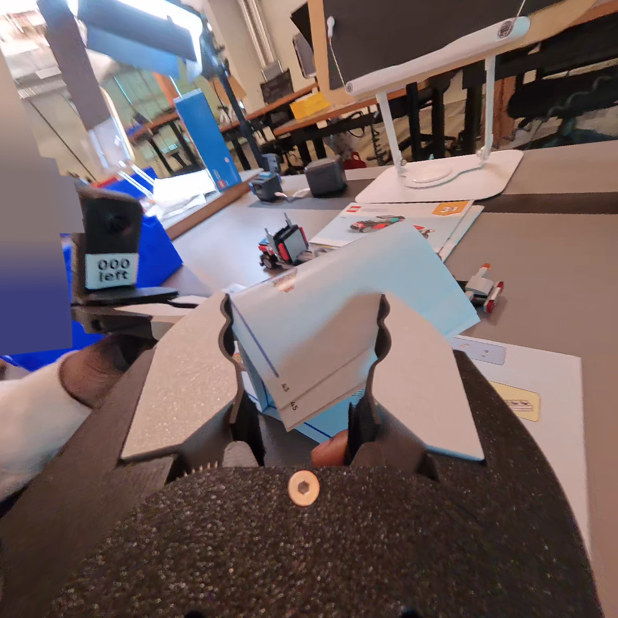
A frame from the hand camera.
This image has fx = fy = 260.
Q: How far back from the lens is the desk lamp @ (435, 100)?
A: approx. 157.1cm
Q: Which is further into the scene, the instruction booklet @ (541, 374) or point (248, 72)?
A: point (248, 72)
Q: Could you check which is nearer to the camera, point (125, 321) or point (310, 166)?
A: point (125, 321)
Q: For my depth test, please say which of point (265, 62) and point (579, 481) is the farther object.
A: point (265, 62)
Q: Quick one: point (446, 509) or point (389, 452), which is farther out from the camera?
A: point (389, 452)
